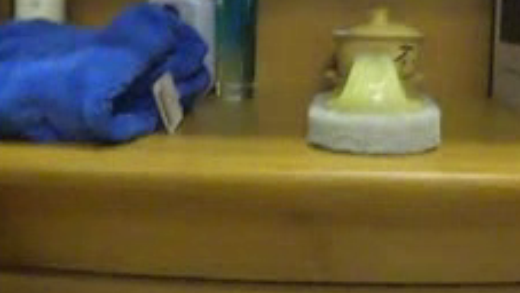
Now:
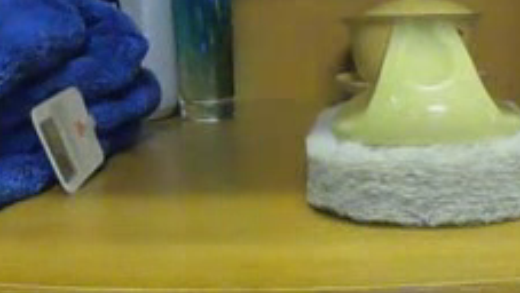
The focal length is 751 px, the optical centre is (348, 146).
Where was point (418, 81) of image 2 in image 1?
[368, 81]
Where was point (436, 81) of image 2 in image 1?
[377, 82]
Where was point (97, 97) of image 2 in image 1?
[179, 79]
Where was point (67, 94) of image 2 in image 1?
[166, 77]
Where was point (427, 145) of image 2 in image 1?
[371, 114]
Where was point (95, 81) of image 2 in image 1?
[178, 70]
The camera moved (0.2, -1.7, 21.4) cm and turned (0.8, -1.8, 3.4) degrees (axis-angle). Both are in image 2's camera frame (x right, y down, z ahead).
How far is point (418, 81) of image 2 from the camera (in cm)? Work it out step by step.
Match in image 1: (368, 81)
Lens distortion: too large to triangulate
Estimated depth ≈ 22.4 cm
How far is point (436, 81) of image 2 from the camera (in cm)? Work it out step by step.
Match in image 1: (377, 82)
Lens distortion: too large to triangulate
Estimated depth ≈ 22.3 cm
